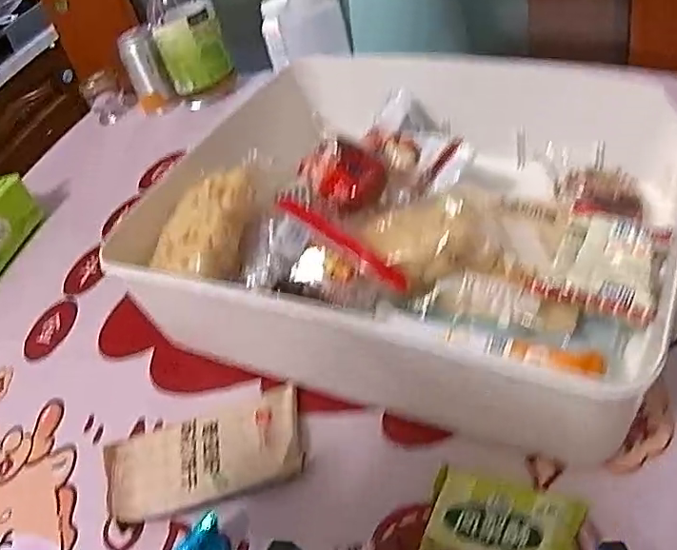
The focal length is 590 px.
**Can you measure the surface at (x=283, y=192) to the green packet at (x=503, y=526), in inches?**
9.6 inches

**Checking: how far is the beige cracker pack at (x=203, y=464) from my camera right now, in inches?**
11.9 inches

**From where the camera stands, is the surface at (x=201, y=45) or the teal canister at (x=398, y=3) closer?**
the teal canister at (x=398, y=3)

